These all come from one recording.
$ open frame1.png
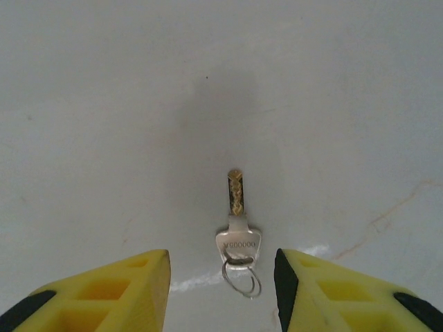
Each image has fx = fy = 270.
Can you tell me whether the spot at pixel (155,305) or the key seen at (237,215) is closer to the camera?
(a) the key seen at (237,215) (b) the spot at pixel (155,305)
b
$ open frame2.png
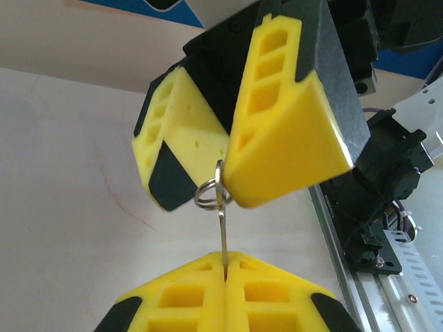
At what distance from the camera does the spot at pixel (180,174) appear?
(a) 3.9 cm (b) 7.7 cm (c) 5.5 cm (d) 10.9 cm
d
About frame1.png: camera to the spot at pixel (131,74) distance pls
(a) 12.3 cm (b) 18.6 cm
a
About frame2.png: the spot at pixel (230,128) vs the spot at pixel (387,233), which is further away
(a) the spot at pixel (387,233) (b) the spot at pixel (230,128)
a
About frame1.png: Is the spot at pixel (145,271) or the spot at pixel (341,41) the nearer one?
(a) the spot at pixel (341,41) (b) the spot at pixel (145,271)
b
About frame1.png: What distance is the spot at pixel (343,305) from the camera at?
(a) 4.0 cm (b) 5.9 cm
b
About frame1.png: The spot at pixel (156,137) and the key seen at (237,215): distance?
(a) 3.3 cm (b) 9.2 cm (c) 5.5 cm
c
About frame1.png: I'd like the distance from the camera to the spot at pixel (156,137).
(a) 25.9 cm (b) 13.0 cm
b
